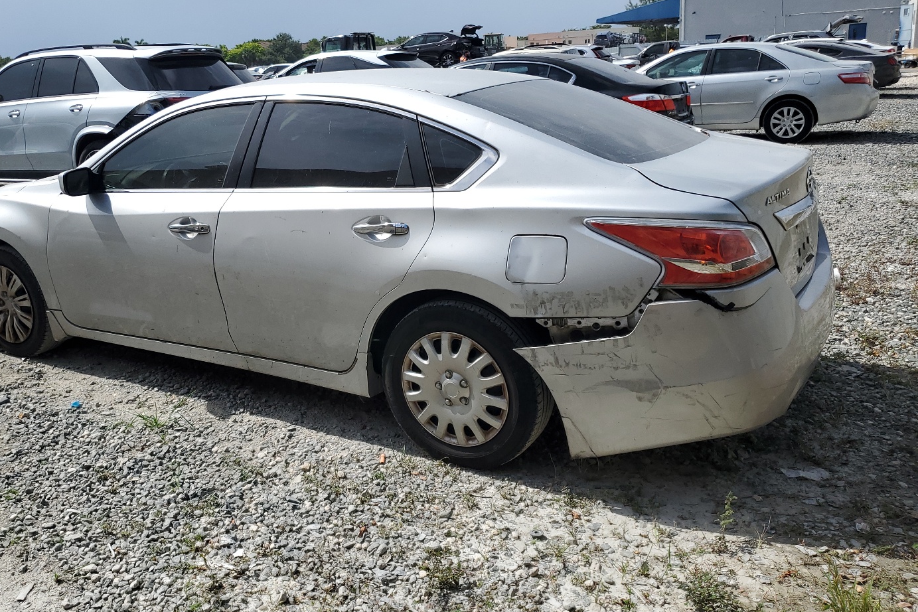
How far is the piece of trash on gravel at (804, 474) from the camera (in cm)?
343.6
